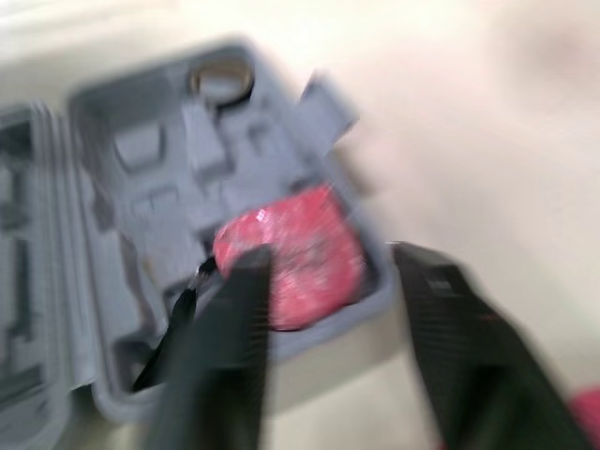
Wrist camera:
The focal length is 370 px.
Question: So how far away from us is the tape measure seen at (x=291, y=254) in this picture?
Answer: In this image, the depth of the tape measure seen at (x=291, y=254) is roughly 15.2 cm.

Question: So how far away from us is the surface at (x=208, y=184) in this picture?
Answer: In this image, the depth of the surface at (x=208, y=184) is roughly 19.2 cm.

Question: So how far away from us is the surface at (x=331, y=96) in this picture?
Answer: In this image, the depth of the surface at (x=331, y=96) is roughly 18.8 cm.

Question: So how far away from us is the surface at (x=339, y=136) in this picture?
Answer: In this image, the depth of the surface at (x=339, y=136) is roughly 18.1 cm.

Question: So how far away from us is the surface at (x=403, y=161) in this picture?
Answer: In this image, the depth of the surface at (x=403, y=161) is roughly 20.1 cm.

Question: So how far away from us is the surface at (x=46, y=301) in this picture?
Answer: In this image, the depth of the surface at (x=46, y=301) is roughly 14.8 cm.

